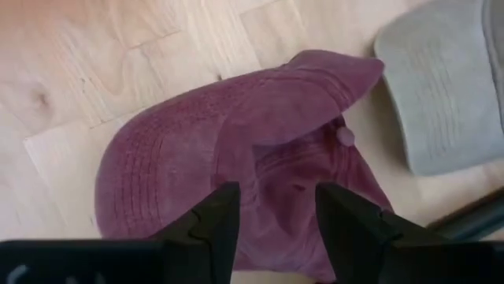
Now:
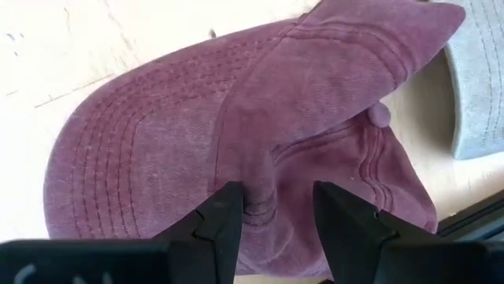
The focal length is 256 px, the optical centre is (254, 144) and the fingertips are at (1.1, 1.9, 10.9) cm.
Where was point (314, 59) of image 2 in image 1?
[285, 92]
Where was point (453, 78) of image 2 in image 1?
[394, 108]
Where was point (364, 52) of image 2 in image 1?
[316, 87]
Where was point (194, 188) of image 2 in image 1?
[201, 182]
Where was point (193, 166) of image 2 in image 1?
[201, 166]
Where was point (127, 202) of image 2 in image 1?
[153, 191]
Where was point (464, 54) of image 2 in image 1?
[399, 90]
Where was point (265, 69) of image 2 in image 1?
[254, 99]
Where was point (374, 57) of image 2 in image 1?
[323, 91]
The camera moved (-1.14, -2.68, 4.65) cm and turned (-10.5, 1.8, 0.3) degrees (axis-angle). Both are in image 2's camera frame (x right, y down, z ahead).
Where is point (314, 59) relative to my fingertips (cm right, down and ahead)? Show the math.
Same point in image 1: (285, 92)
Lens distortion: small
Without the rotation = (285, 92) rotated by (10.5, -1.8, -0.3) degrees = (278, 41)
Shift in x = 278 - 314 = -36 px
Pixels from centre = 278 - 254 = 24 px
Depth = (focal length * move right - pixels from centre * move ahead) / shift = (256 * (-1.14) - 24 * 4.65) / (-36) = (-291.84 - 111.6) / (-36) = -403.44 / (-36) = 11.2 cm
Right of the camera = (x - centre x) * depth / focal length = (314 - 254) * 11.2 / 256 = 2.6 cm
Down from the camera = (y - centre y) * depth / focal length = (59 - 144) * 11.2 / 256 = -3.7 cm
Offset = (right, down, depth) - fingertips = (2.6, -3.7, 11.2) - (1.1, 1.9, 10.9) = (1.5, -5.6, 0.3) cm
Would the fingertips close on that exact spot? no
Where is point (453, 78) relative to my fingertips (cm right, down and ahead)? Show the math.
Same point in image 1: (394, 108)
Lens distortion: small
Without the rotation = (394, 108) rotated by (10.5, -1.8, -0.3) degrees = (389, 59)
Shift in x = 389 - 453 = -64 px
Pixels from centre = 389 - 254 = 135 px
Depth = (focal length * move right - pixels from centre * move ahead) / shift = (256 * (-1.14) - 135 * 4.65) / (-64) = (-291.84 - 627.75) / (-64) = -919.59 / (-64) = 14.4 cm
Right of the camera: about 11.4 cm
Down from the camera: about -3.8 cm
Offset = (right, down, depth) - fingertips = (11.4, -3.8, 14.4) - (1.1, 1.9, 10.9) = (10.3, -5.7, 3.5) cm
Would the fingertips close on that exact spot? no
